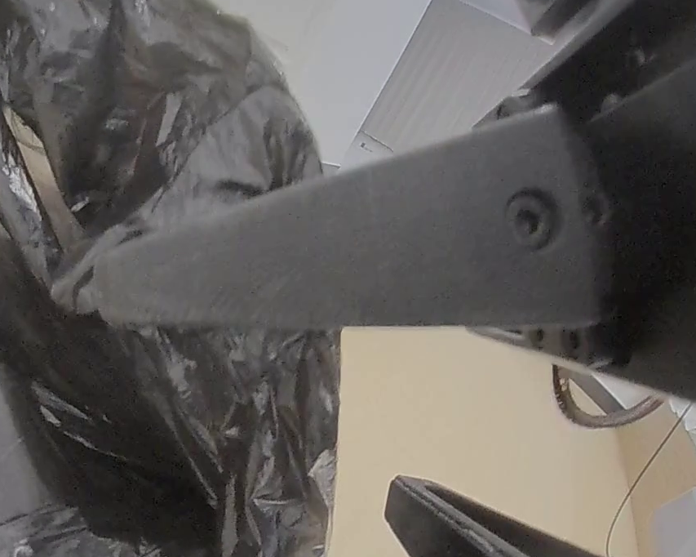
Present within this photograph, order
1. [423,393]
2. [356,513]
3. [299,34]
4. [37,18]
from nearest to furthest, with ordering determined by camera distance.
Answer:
[37,18] < [356,513] < [299,34] < [423,393]

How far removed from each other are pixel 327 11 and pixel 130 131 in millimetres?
879

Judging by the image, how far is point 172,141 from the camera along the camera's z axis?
0.068 metres

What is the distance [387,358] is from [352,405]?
0.294m

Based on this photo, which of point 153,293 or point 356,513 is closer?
point 153,293

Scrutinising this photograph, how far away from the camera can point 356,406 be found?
2.924ft

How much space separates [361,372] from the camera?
1.023 meters

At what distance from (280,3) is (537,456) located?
1.321 meters

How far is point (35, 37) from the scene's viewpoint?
54 millimetres

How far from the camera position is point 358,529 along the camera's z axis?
2.051ft

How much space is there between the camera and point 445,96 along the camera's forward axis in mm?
5697

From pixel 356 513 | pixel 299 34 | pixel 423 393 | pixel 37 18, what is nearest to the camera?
pixel 37 18

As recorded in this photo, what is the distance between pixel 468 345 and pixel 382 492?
38.92 inches

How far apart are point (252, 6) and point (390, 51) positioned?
1886mm

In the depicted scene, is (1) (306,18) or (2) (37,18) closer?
(2) (37,18)

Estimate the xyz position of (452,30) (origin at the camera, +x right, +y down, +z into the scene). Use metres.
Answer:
(1.586, -3.239, 5.417)

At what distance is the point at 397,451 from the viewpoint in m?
0.850

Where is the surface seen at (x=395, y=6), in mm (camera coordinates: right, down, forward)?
(324, -1362, 2019)

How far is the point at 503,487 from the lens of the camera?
0.983 metres

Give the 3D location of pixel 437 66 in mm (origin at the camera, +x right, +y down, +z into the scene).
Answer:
(1344, -2789, 5573)

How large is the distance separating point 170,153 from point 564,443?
5.583ft

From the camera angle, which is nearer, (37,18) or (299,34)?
(37,18)

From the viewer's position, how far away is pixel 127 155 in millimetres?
66
